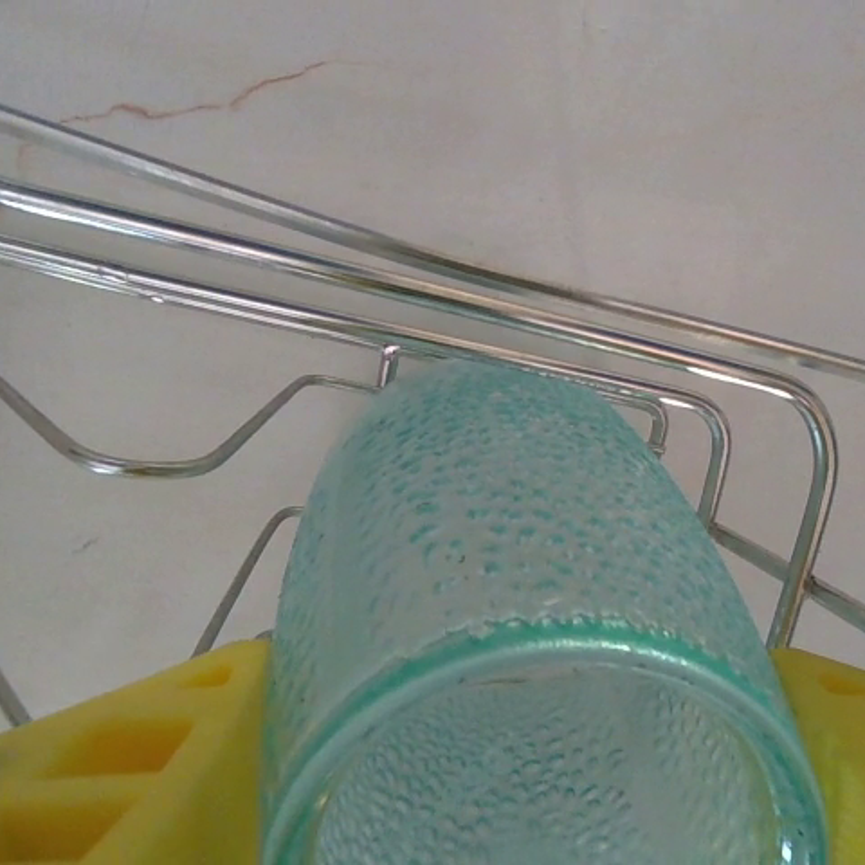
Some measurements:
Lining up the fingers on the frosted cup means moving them 0.0 inches left and 0.7 inches up.
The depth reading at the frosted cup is 2.8 inches.
